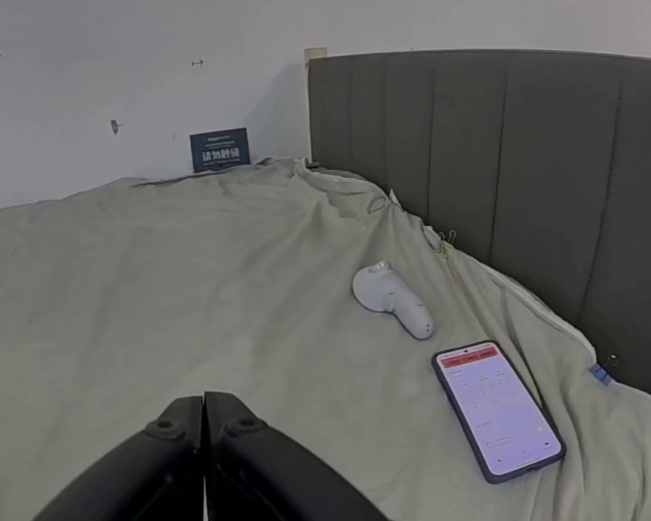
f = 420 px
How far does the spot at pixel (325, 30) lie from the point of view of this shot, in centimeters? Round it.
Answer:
Looks like 118 centimeters.
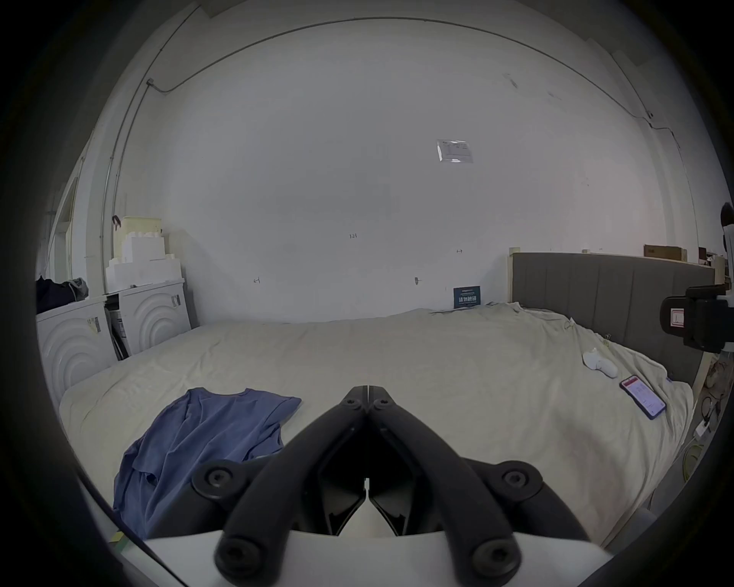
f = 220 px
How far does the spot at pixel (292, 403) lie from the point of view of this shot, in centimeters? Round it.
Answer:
Looks like 43 centimeters.
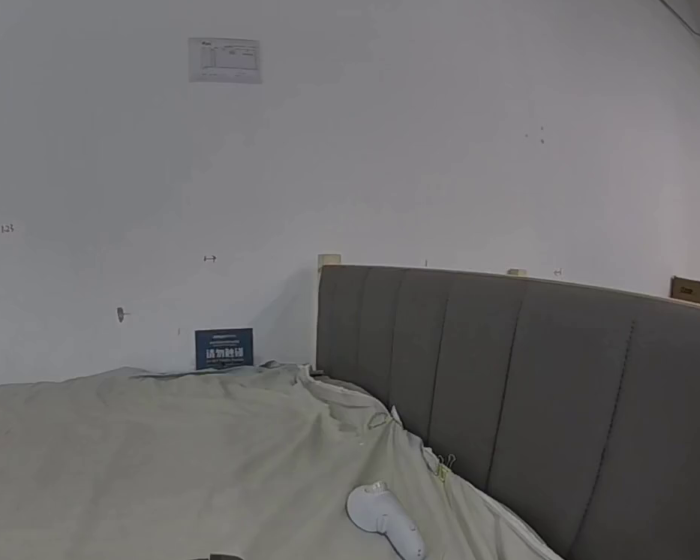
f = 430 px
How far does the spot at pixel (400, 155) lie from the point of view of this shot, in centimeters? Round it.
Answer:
Looks like 145 centimeters.
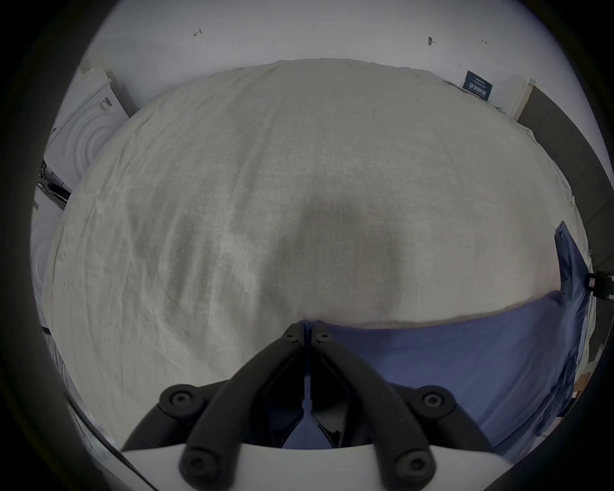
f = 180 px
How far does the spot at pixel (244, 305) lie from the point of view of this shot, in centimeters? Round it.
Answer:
Looks like 12 centimeters.
